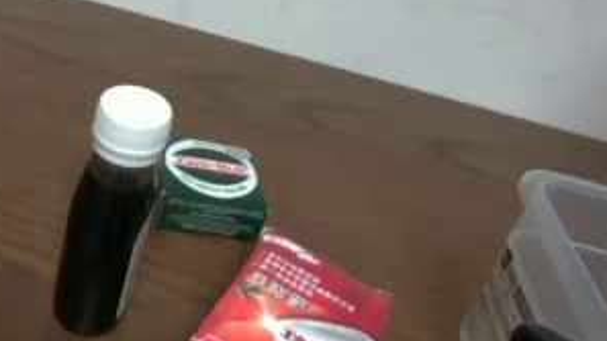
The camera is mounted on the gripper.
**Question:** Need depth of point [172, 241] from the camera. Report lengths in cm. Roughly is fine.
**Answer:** 37 cm

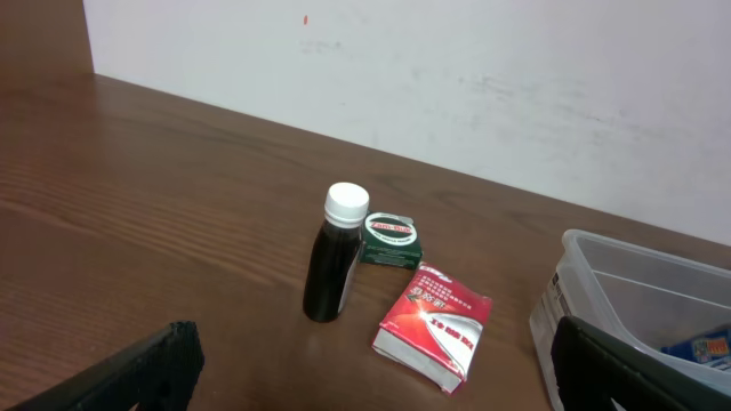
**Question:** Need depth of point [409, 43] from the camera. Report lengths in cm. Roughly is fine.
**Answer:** 54 cm

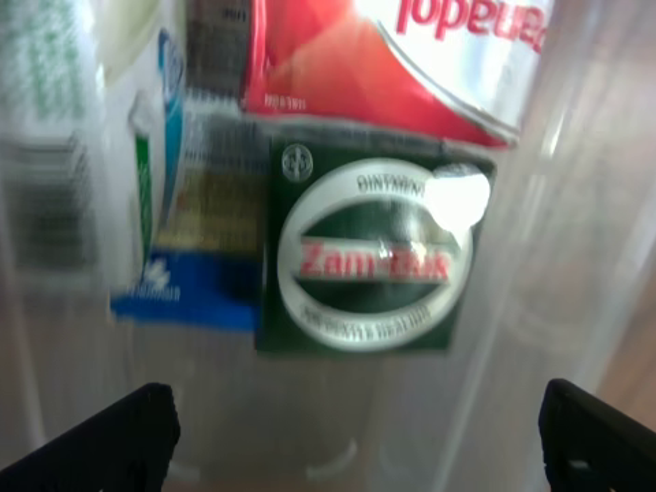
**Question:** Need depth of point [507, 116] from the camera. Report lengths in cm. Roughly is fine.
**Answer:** 10 cm

